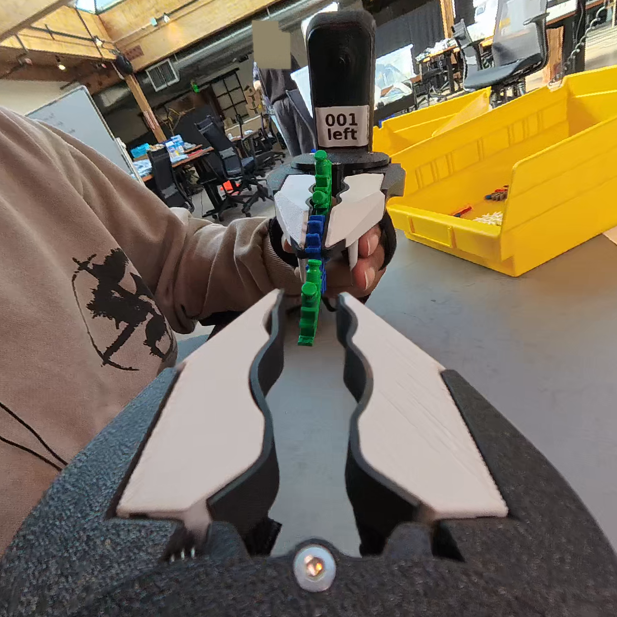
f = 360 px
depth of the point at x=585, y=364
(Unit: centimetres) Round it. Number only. 22
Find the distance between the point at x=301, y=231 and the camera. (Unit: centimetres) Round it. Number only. 18
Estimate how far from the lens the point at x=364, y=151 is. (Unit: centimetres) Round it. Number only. 29
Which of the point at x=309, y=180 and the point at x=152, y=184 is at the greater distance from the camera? point at x=152, y=184
